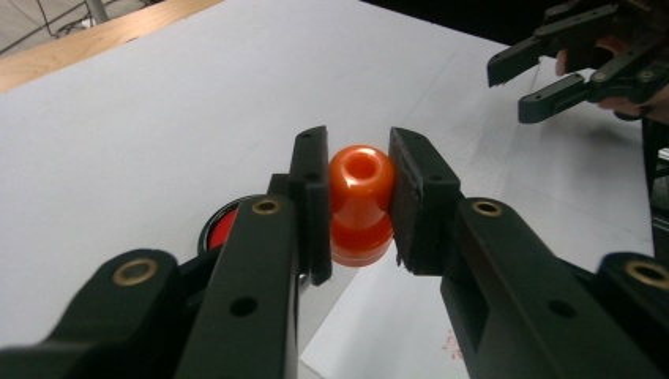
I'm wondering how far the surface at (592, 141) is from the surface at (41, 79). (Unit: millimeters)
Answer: 497 mm
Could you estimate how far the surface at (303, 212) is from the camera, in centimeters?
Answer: 8.1 cm
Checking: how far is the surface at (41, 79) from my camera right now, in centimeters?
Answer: 29.7 cm
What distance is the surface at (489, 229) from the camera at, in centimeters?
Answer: 6.9 cm
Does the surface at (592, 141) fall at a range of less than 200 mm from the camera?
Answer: no
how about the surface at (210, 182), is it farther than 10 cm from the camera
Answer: yes
